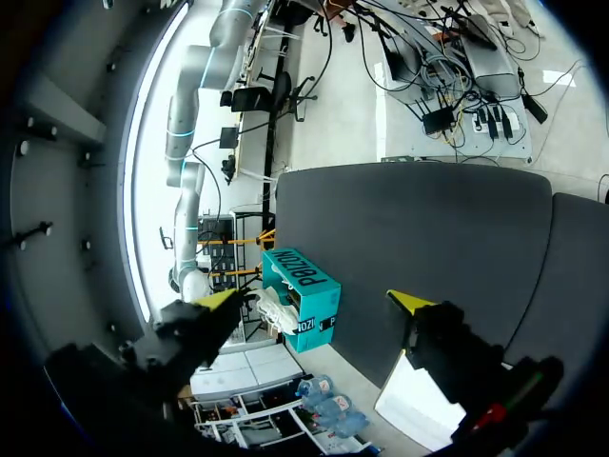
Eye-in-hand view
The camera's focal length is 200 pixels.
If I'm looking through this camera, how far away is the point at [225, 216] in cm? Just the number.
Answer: 291
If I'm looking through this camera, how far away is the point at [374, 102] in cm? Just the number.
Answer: 141
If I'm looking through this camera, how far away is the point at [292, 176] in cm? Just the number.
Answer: 99
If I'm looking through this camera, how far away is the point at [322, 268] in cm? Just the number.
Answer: 77
